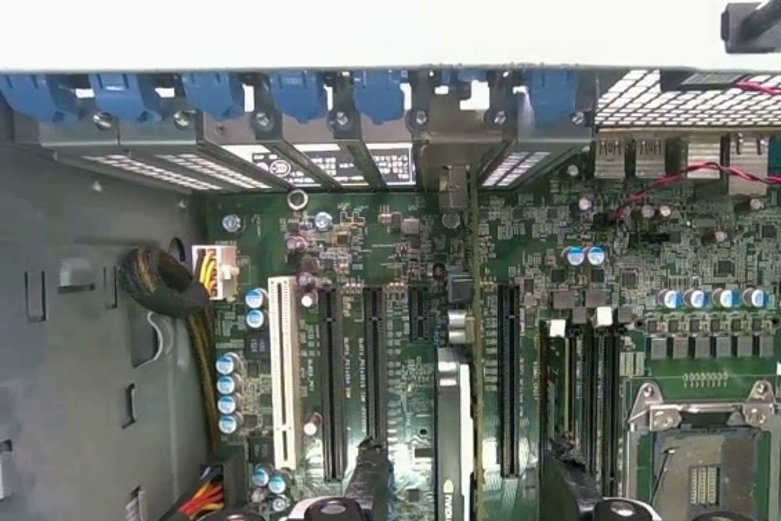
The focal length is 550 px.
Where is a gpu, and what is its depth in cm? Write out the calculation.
Pixel: (454, 424)
Edge pixels: (434, 478), (470, 478)
Apparent size = 470 − 434 = 36 px
True size ≈ 1.2 cm
Distance = focal length × true size / apparent size = 550 × 1.2 / 36 = 18.3 cm
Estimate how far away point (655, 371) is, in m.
0.258
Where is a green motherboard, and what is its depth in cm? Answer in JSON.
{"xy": [690, 252], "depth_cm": 25.5}
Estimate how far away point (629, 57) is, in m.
0.100
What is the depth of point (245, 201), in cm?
24.7
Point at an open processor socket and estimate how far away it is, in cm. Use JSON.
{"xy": [698, 462], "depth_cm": 26.0}
